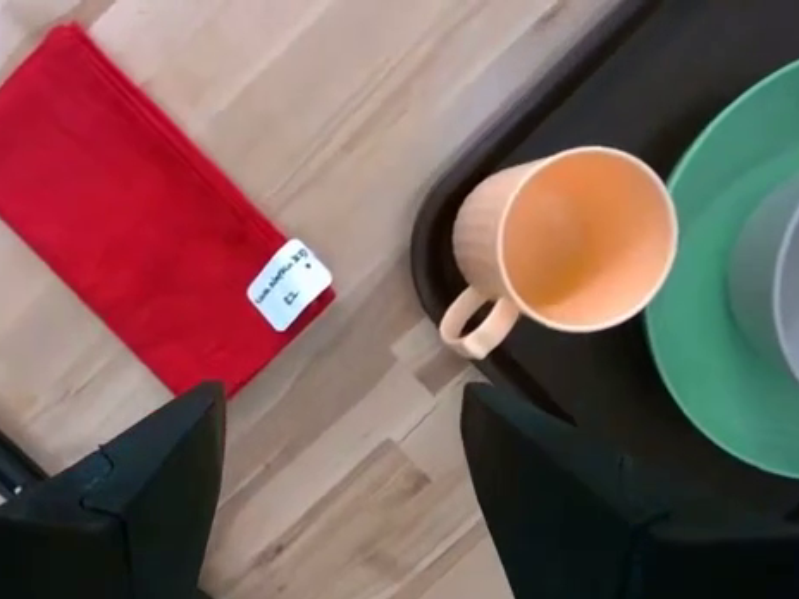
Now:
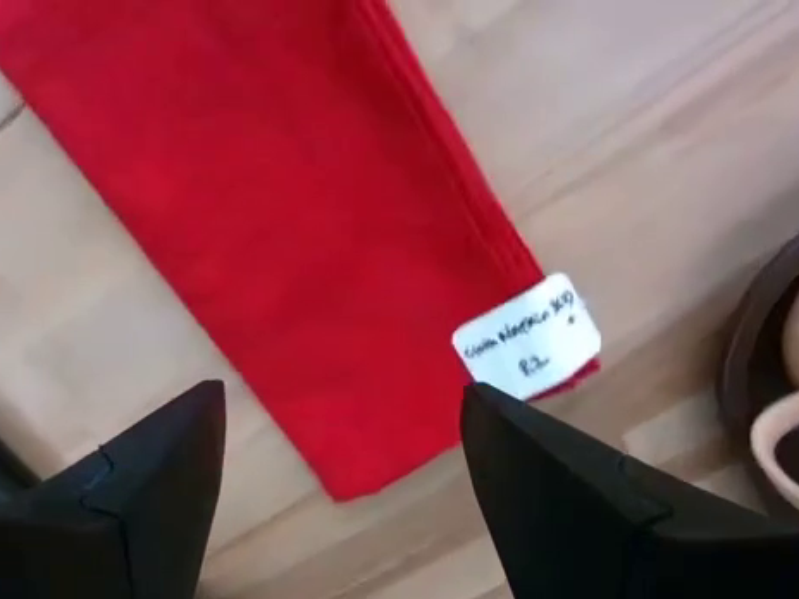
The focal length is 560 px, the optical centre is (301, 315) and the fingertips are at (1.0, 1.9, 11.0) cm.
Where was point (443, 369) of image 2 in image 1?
[244, 313]
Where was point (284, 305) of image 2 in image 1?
[138, 287]
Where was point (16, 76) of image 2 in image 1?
out of view
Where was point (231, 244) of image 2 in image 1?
[100, 255]
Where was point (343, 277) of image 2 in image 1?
[169, 265]
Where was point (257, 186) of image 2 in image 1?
[109, 218]
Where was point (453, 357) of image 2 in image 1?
[249, 304]
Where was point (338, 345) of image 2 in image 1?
[176, 307]
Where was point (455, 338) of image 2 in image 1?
[248, 292]
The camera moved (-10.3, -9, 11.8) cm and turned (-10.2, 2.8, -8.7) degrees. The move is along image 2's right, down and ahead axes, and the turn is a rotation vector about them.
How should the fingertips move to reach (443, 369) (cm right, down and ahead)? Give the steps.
Same point in image 1: (244, 313)
Lens distortion: small
Corrected for the turn = (244, 313) rotated by (10.2, -2.8, 8.7) degrees = (224, 201)
Shift in x = 224 − 443 = -219 px
Pixels from centre = 224 − 301 = -77 px
Depth = (focal length × move right − pixels from centre × move ahead) / shift = (560 × (-10.3) − (-77) × 11.8) / (-219) = (-5768 − (-908.6)) / (-219) = -4859.4 / (-219) = 22.2 cm
Right of the camera = (x − centre x) × depth / focal length = (443 − 301) × 22.2 / 560 = 5.6 cm
Down from the camera = (y − centre y) × depth / focal length = (369 − 315) × 22.2 / 560 = 2.1 cm
From the fingertips = (right, down, depth) − fingertips = (5.6, 2.1, 22.2) − (1.0, 1.9, 11.0) = (4.6, 0.2, 11.2) cm
Between the fingers? no
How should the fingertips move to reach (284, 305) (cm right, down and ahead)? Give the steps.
Same point in image 1: (138, 287)
Lens distortion: small
Corrected for the turn = (138, 287) rotated by (10.2, -2.8, 8.7) degrees = (117, 156)
Shift in x = 117 − 284 = -167 px
Pixels from centre = 117 − 301 = -184 px
Depth = (focal length × move right − pixels from centre × move ahead) / shift = (560 × (-10.3) − (-184) × 11.8) / (-167) = (-5768 − (-2171.2)) / (-167) = -3596.8 / (-167) = 21.5 cm
Right of the camera = (x − centre x) × depth / focal length = (284 − 301) × 21.5 / 560 = -0.7 cm
Down from the camera = (y − centre y) × depth / focal length = (305 − 315) × 21.5 / 560 = -0.4 cm
From the fingertips = (right, down, depth) − fingertips = (-0.7, -0.4, 21.5) − (1.0, 1.9, 11.0) = (-1.7, -2.3, 10.5) cm
Between the fingers? no
